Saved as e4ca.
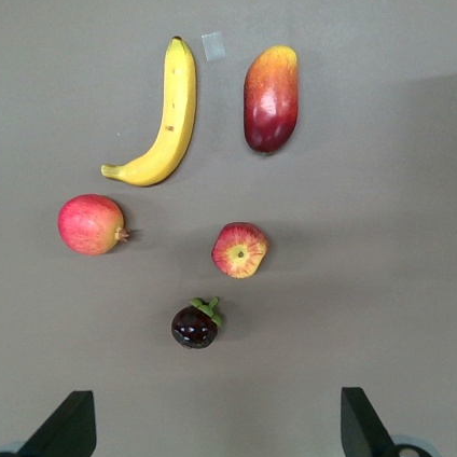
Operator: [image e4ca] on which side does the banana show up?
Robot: Left
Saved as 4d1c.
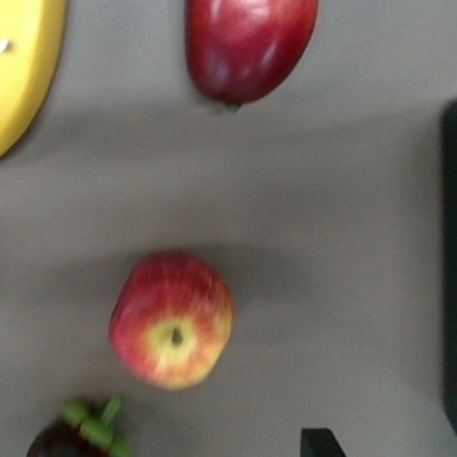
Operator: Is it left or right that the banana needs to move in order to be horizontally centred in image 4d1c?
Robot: Right
